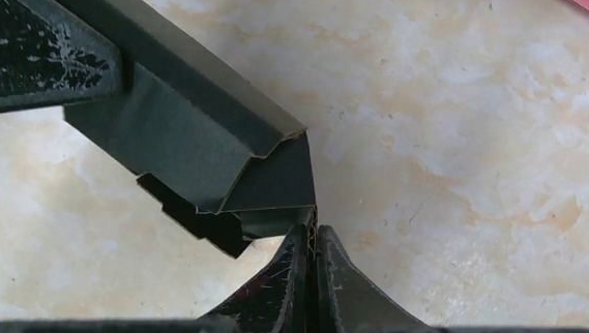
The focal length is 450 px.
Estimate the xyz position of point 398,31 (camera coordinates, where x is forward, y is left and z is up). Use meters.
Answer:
(0.254, -0.060, 0.078)

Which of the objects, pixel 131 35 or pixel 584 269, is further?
pixel 584 269

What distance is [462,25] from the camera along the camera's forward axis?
9.81 inches

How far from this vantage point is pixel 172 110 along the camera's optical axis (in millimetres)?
110

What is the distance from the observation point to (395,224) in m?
0.252

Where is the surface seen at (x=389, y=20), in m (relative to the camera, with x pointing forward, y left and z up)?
(0.255, -0.055, 0.084)

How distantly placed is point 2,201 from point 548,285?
1.077ft

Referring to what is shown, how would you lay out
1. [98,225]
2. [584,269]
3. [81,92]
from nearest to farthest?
1. [81,92]
2. [584,269]
3. [98,225]

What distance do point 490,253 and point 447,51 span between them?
0.386 ft

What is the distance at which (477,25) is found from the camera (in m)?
0.248

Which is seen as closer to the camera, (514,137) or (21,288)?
(514,137)

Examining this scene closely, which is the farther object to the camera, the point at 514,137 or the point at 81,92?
the point at 514,137

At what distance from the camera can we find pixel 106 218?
27.7 centimetres

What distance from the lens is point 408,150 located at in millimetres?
252

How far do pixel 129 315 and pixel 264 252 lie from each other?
0.298 feet

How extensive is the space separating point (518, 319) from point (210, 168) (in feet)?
0.701

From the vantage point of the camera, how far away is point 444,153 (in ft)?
0.818

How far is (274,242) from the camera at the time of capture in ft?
0.860

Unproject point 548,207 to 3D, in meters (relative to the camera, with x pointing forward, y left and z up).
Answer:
(0.241, -0.143, -0.023)

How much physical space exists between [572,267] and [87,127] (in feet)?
0.820

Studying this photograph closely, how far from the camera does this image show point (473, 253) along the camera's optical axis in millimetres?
246

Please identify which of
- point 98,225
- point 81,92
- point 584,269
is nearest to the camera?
point 81,92

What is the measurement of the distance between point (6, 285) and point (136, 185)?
0.104 meters
